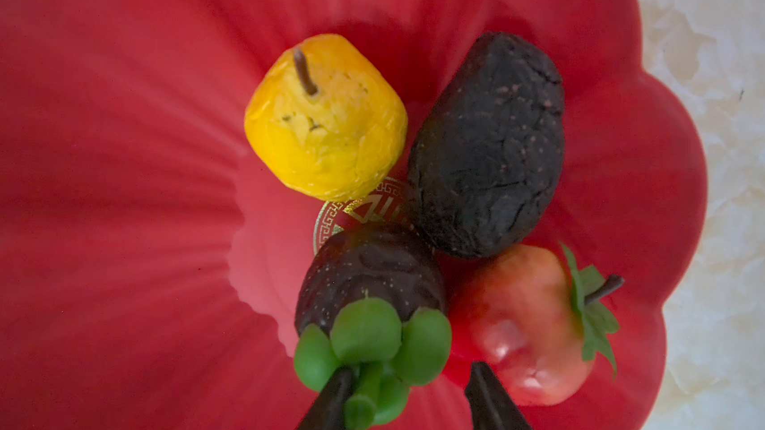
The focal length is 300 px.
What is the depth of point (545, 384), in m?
0.112
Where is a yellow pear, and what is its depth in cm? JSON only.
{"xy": [324, 115], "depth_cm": 8.3}
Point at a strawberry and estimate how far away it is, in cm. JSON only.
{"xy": [518, 326], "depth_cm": 11.1}
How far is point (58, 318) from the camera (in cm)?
9.8
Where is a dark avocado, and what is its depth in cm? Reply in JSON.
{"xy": [488, 144], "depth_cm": 9.7}
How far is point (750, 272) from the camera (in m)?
0.196
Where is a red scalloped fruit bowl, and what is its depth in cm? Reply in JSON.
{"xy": [108, 185], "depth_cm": 10.1}
